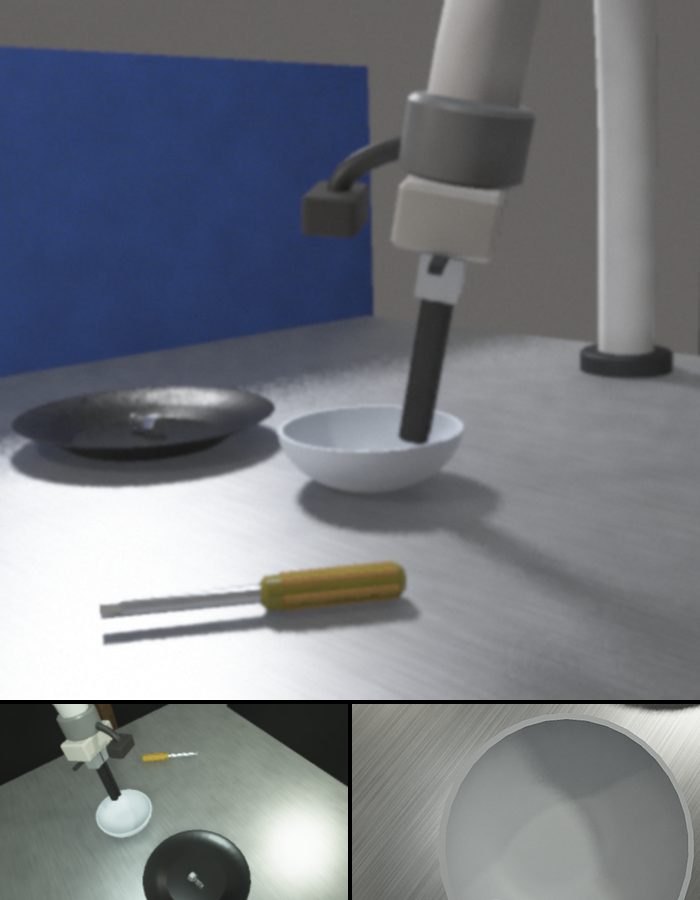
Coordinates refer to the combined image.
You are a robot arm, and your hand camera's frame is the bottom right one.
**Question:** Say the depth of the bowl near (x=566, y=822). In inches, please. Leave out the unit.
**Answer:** 7

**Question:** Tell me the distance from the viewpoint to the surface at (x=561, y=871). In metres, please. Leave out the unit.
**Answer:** 0.17

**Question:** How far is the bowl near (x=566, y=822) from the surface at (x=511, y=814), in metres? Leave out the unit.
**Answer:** 0.03

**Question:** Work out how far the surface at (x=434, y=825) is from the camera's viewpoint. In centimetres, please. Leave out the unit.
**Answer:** 16

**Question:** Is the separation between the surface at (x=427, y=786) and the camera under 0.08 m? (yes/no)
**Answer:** No.

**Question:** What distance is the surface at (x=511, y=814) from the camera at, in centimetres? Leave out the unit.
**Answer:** 17

